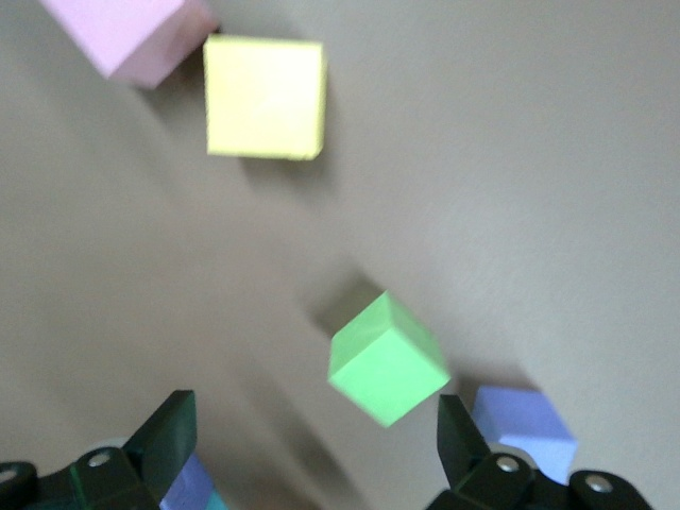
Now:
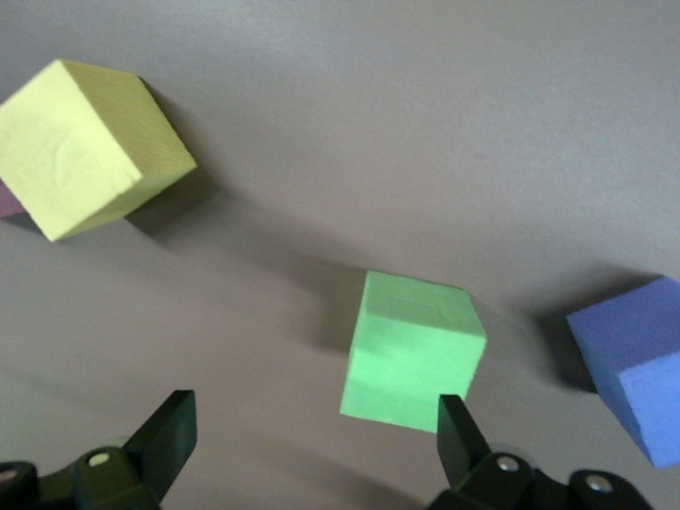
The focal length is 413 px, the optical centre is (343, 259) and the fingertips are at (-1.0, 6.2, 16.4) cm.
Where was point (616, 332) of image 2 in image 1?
[507, 411]
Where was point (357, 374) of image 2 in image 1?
[359, 358]
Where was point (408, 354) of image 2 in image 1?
[398, 363]
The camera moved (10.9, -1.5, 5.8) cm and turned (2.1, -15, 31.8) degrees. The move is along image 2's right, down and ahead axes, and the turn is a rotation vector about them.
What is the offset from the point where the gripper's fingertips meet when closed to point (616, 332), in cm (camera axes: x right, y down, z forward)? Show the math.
Match in image 1: (507, 411)
Lens distortion: small
Corrected for the turn = (507, 411) rotated by (-2.1, 15, -31.8) degrees = (724, 293)
Disparity in x = 724 − 616 = 108 px
Pixels from centre = 724 − 343 = 381 px
Depth = (focal length × move right − pixels from centre × move ahead) / disparity = (413 × 10.9 − 381 × 5.8) / 108 = (4501.7 − 2209.8) / 108 = 2291.9 / 108 = 21.2 cm
Right of the camera ≈ 14.2 cm
Down from the camera ≈ 3.8 cm
From the fingertips = (right, down, depth) − fingertips = (14.2, 3.8, 21.2) − (-1.0, 6.2, 16.4) = (15.2, -2.4, 4.8) cm
If I closed now, would that point be between the fingertips? no
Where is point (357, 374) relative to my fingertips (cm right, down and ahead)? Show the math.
Match in image 1: (359, 358)
Lens distortion: small
Corrected for the turn = (359, 358) rotated by (-2.1, 15, -31.8) degrees = (525, 324)
Disparity in x = 525 − 357 = 168 px
Pixels from centre = 525 − 343 = 182 px
Depth = (focal length × move right − pixels from centre × move ahead) / disparity = (413 × 10.9 − 182 × 5.8) / 168 = (4501.7 − 1055.6) / 168 = 3446.1 / 168 = 20.5 cm
Right of the camera = (x − centre x) × depth / focal length = (357 − 343) × 20.5 / 413 = 0.7 cm
Down from the camera = (y − centre y) × depth / focal length = (374 − 259) × 20.5 / 413 = 5.7 cm
From the fingertips = (right, down, depth) − fingertips = (0.7, 5.7, 20.5) − (-1.0, 6.2, 16.4) = (1.7, -0.5, 4.1) cm
If I closed now, would that point be between the fingertips? no
